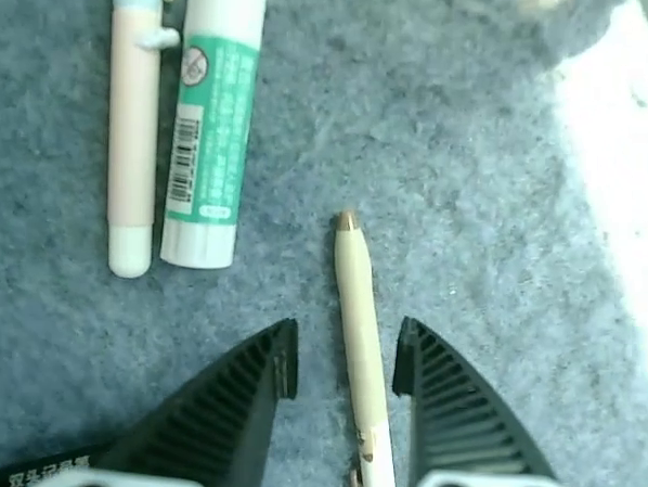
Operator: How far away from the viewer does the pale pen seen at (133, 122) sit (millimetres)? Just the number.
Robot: 131
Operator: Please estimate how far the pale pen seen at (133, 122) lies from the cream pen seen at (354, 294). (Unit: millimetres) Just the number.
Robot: 78
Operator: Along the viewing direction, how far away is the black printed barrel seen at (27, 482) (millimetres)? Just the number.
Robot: 143
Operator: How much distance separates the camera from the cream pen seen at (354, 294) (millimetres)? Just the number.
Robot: 147
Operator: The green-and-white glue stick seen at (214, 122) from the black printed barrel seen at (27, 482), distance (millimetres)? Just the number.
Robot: 117
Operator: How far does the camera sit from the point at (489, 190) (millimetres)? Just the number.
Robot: 153
